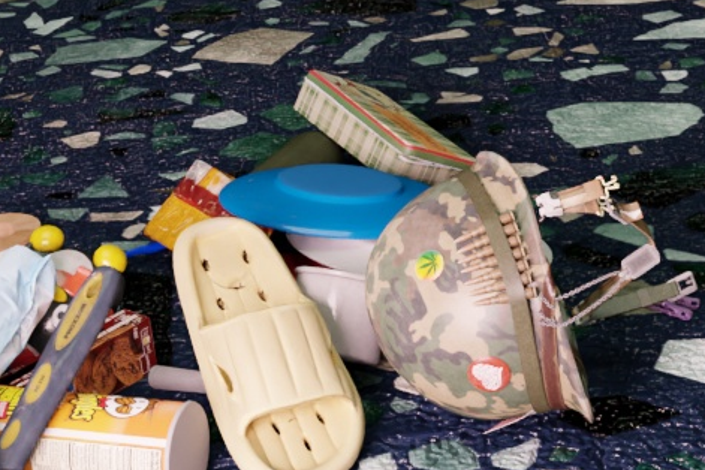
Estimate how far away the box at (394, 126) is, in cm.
147.9
